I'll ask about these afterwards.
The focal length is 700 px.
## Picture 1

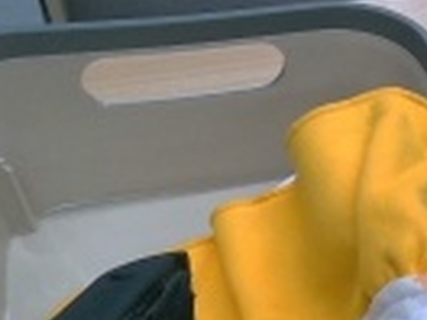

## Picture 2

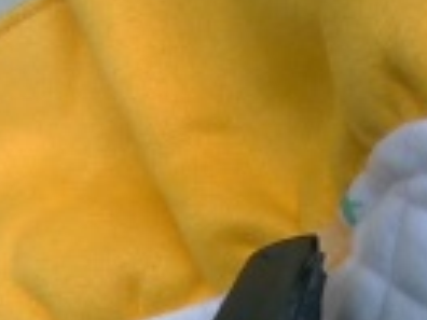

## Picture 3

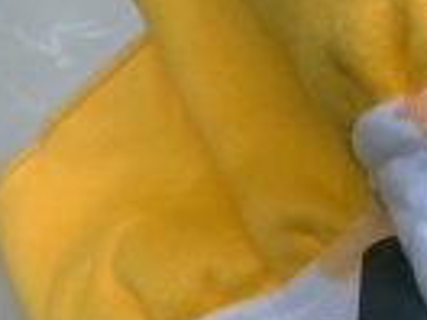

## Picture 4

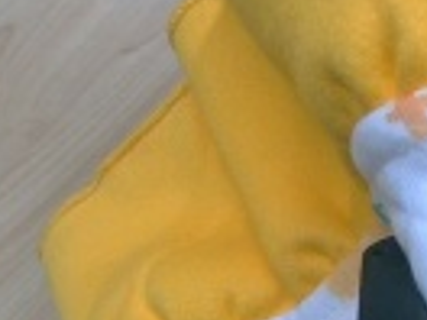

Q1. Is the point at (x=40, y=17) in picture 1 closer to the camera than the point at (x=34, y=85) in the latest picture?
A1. No

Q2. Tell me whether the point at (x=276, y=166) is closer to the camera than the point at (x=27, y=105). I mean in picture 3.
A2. Yes

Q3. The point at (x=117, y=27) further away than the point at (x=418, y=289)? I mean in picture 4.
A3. Yes

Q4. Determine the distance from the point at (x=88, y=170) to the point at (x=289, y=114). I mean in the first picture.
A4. 3.6 inches

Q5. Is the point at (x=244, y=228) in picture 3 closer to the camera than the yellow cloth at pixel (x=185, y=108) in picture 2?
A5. No

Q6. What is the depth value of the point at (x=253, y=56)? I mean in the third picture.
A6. 6.3 inches

